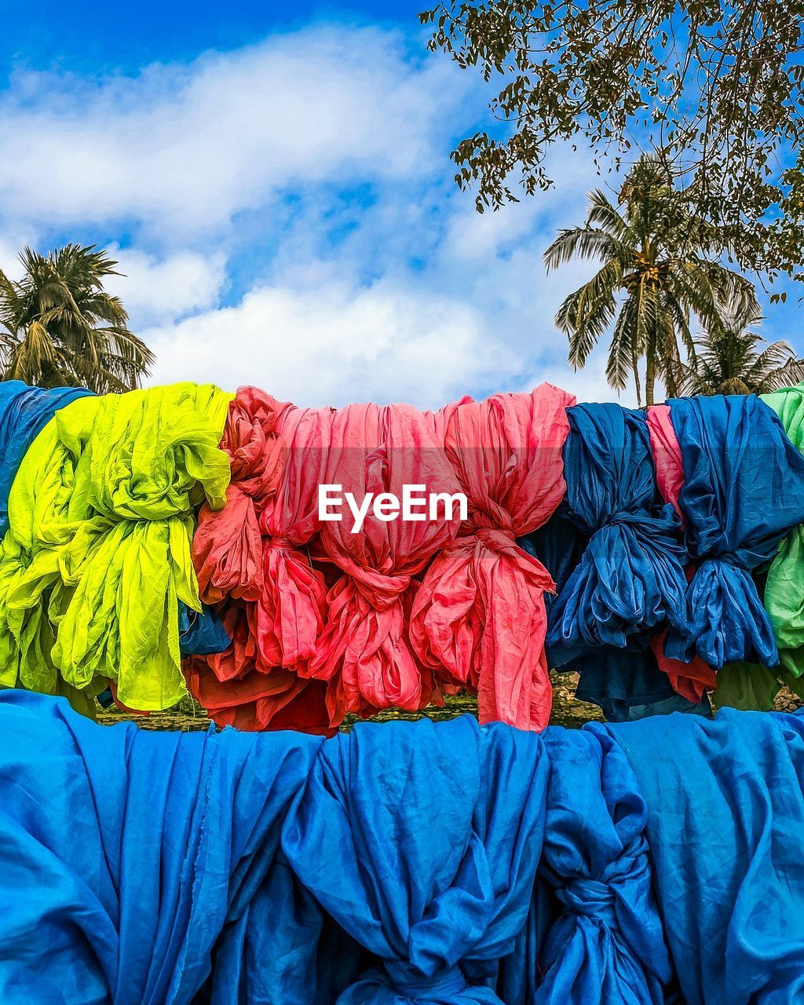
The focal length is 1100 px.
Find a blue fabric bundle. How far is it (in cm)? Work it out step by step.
Position in the image: (612, 567)
Endpoints: (603, 407), (621, 718)
Size in pixels = sqrt((621 - 603)^2 + (718 - 407)^2) = 312 px
Actual size: about 88.2 cm
Depth = focal length * actual size / size in pixels = 1100 * 88.2 / 312 = 311.0 cm
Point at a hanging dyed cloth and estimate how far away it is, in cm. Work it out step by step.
Position in the image: (488, 559)
Endpoints: (483, 718), (513, 396)
Size in pixels = sqrt((513 - 483)^2 + (718 - 396)^2) = 323 px
Actual size: about 90.9 cm
Depth = focal length * actual size / size in pixels = 1100 * 90.9 / 323 = 309.6 cm
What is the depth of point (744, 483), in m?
3.081
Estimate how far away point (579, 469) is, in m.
3.125
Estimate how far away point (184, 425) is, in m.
2.982
